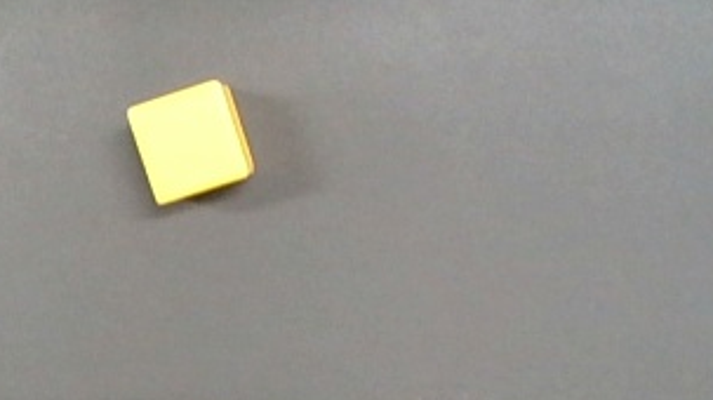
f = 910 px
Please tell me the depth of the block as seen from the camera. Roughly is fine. I'd say 18 inches.
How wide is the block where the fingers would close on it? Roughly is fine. Just about 2 inches.
